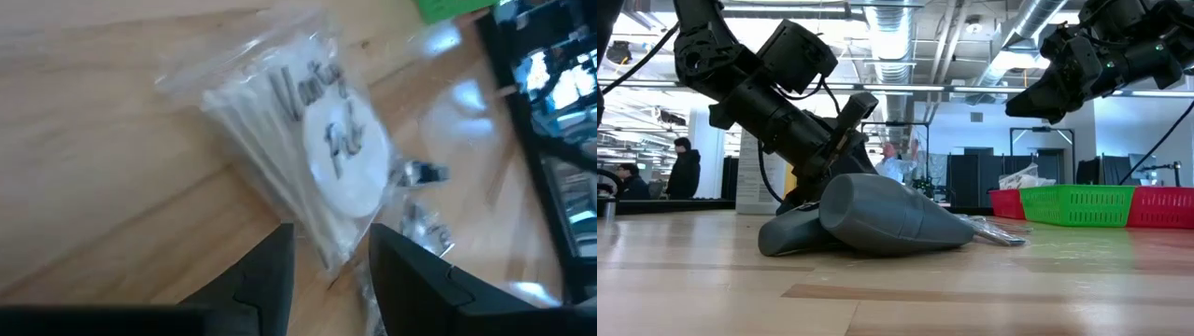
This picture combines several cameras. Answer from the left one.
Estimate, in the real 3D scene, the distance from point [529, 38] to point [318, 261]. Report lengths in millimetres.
Roughly 442 mm
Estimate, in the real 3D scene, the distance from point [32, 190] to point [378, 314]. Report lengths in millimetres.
Roughly 146 mm
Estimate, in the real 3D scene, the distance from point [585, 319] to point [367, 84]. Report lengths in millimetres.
Roughly 178 mm
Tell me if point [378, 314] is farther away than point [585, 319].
Yes
